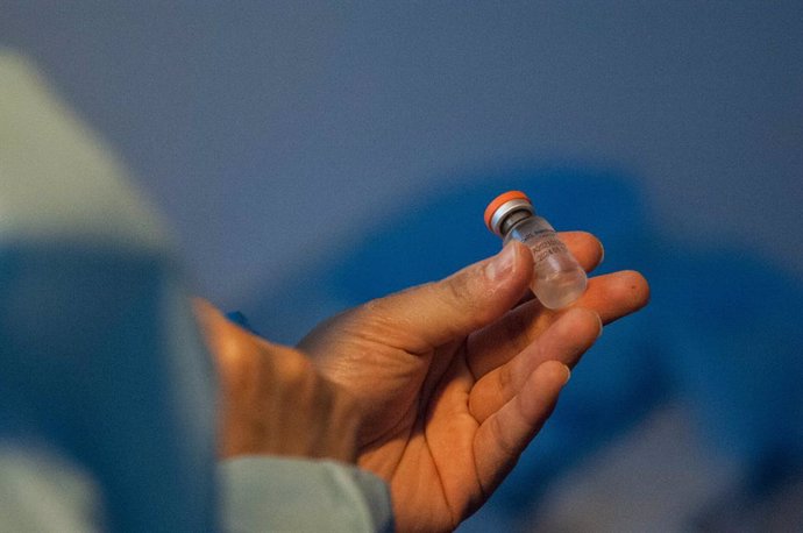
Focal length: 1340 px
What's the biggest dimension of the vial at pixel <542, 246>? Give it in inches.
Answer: That's around 1.5 in.
